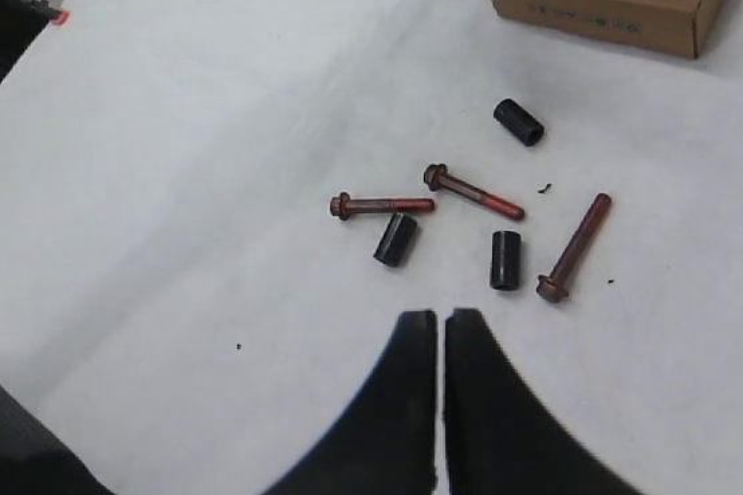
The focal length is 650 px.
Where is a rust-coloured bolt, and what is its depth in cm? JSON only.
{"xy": [437, 179], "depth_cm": 44.4}
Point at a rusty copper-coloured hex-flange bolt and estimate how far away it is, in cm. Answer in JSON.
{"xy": [342, 205], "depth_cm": 45.8}
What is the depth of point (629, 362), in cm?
36.4
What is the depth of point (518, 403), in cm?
8.4
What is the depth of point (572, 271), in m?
0.396
